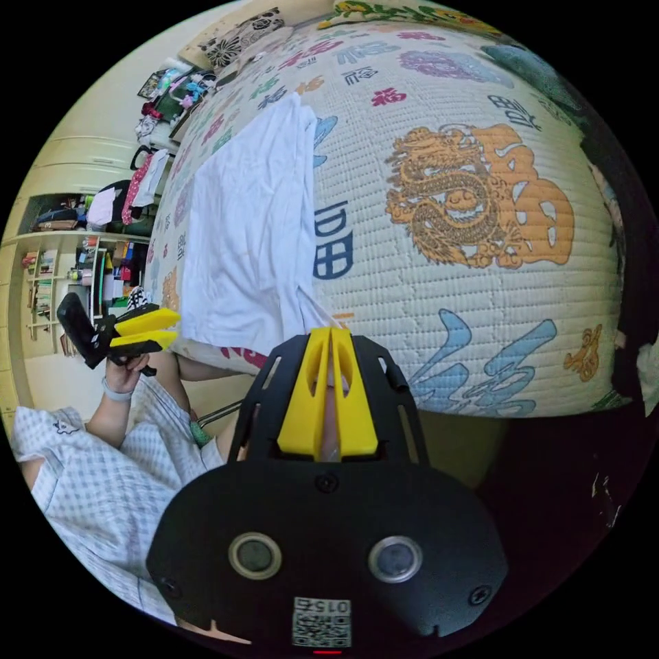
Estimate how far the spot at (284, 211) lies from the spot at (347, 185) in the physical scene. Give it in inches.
roughly 3.1 in

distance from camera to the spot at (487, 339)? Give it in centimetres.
roughly 12.3 cm

